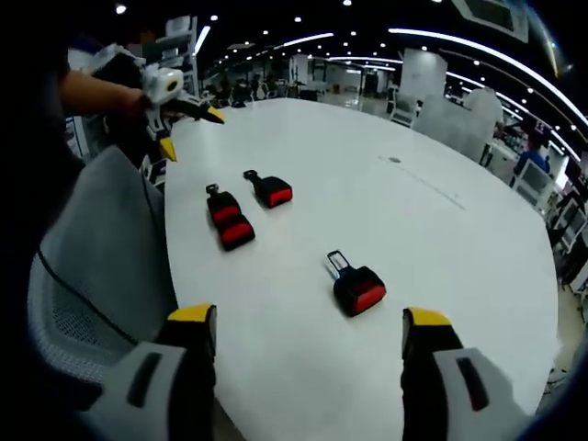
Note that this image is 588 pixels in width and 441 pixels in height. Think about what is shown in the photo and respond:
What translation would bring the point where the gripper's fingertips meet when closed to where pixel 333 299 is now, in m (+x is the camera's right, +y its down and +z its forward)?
(0.036, 0.026, 0.096)

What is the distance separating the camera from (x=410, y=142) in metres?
0.689

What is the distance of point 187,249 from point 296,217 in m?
0.187

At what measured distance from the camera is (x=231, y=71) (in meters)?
3.834

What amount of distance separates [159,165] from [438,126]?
1578mm

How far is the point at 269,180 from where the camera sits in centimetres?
36.2

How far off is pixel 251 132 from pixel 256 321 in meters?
0.709

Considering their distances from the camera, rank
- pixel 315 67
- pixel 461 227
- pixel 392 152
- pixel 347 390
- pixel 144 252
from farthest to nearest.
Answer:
pixel 315 67 → pixel 392 152 → pixel 461 227 → pixel 144 252 → pixel 347 390

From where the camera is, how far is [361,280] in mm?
207

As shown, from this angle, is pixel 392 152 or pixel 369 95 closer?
pixel 392 152

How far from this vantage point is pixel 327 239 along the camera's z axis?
0.291m

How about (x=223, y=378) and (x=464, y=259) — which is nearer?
(x=223, y=378)

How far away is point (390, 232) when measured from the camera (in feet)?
0.990

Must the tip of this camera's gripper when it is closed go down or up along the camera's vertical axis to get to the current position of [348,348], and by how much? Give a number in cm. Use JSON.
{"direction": "down", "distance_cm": 7.0}

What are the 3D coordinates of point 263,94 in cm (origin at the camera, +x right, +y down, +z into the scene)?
(-98.1, -358.8, 433.7)

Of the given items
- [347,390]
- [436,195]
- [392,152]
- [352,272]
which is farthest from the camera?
[392,152]

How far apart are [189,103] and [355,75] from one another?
615.3 centimetres

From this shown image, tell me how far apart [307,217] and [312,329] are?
0.185m

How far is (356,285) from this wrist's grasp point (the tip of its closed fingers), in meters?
0.098

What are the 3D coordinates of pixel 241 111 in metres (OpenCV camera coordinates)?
(-0.395, -0.780, 1.115)

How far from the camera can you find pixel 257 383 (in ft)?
0.482

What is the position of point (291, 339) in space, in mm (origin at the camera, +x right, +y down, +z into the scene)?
(-8, 122, 185)

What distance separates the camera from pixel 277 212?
1.096 feet

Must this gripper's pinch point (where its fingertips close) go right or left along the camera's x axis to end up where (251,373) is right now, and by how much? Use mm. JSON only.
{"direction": "left", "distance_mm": 54}

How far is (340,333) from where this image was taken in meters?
0.190

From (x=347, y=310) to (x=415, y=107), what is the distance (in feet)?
10.021

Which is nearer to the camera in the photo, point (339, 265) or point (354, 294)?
point (354, 294)
